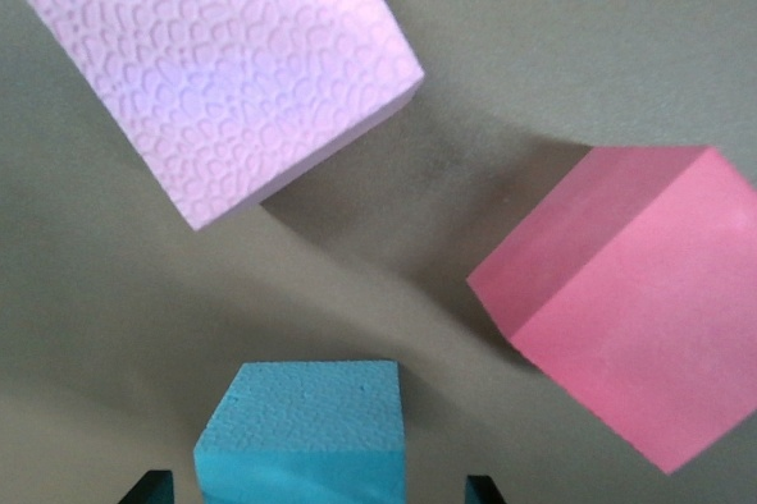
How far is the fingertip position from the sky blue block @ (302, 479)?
Distance is 0.034 m.

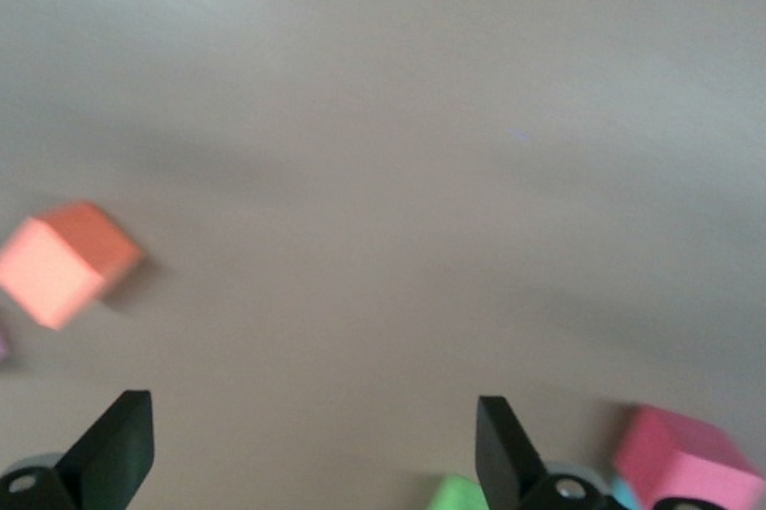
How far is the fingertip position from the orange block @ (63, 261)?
Distance is 0.298 m.

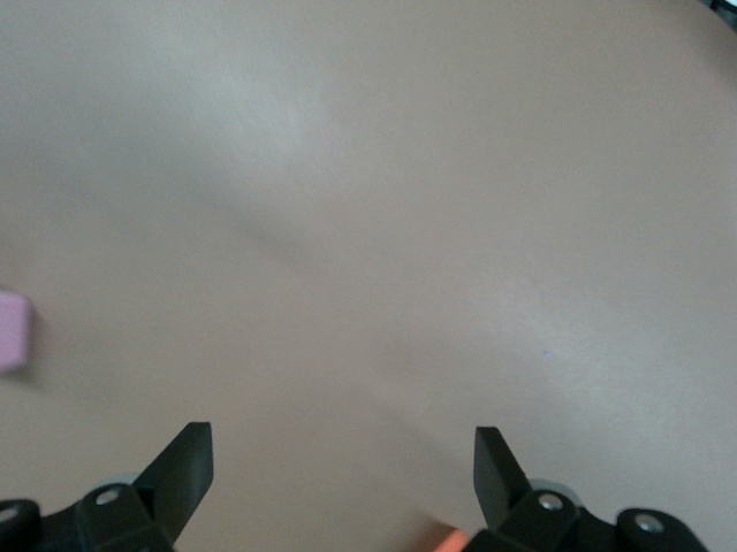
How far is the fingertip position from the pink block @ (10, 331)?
Distance is 0.376 m.

